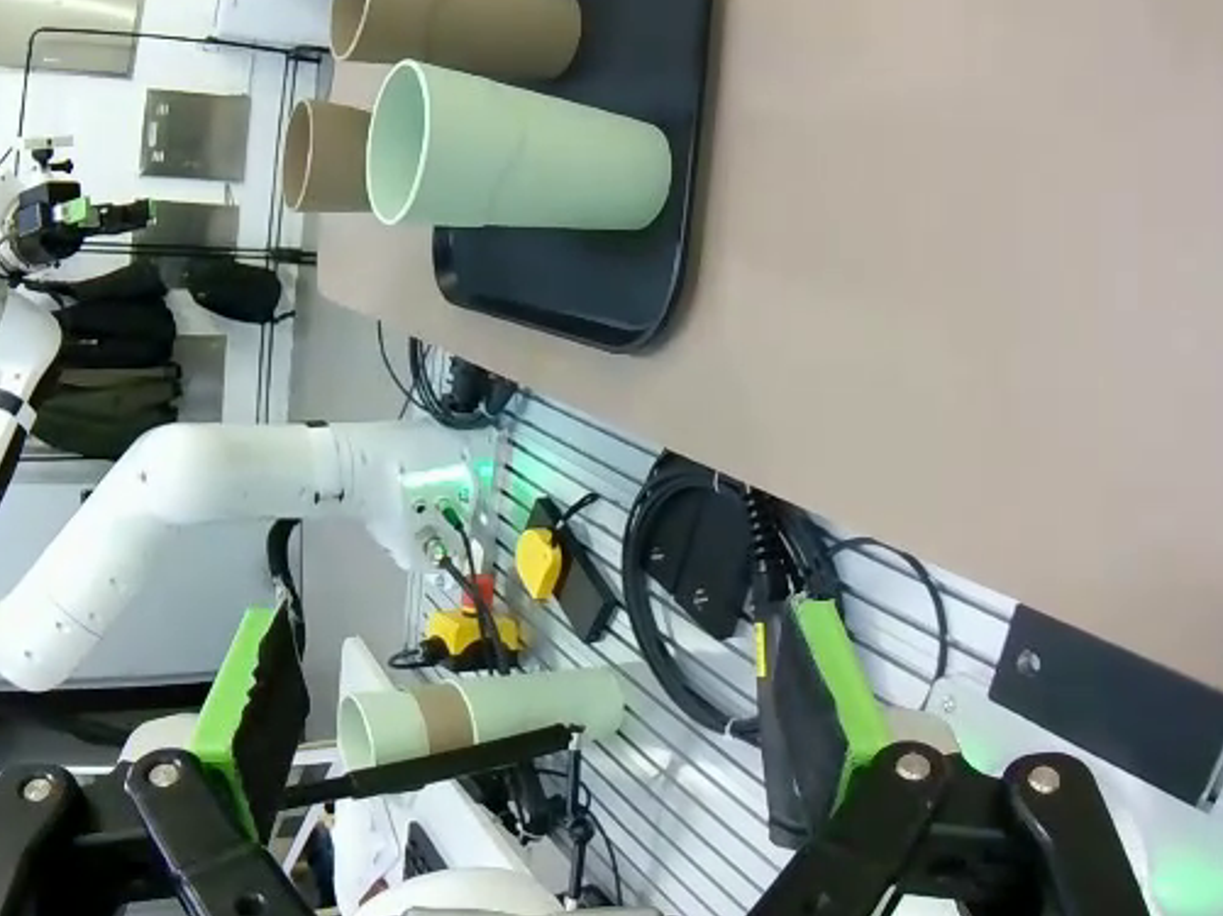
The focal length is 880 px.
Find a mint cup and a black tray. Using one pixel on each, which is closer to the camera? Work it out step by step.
Mint cup: pixel (467, 152), depth ≈ 42.7 cm
Black tray: pixel (601, 289), depth ≈ 56.2 cm
Compare the depths: 42.7 < 56.2
Answer: mint cup
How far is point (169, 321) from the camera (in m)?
3.790
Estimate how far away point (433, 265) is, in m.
0.804
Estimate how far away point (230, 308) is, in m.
3.959
